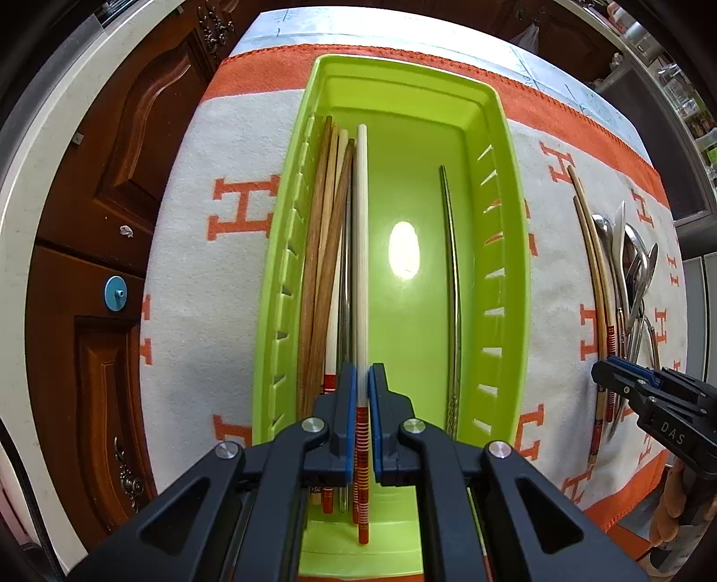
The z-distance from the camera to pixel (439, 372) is 6 in.
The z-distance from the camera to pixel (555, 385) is 6 in.
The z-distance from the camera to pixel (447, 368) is 6 in.
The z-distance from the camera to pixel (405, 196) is 6 in.
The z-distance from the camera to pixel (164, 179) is 11 in.
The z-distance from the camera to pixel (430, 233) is 6 in.
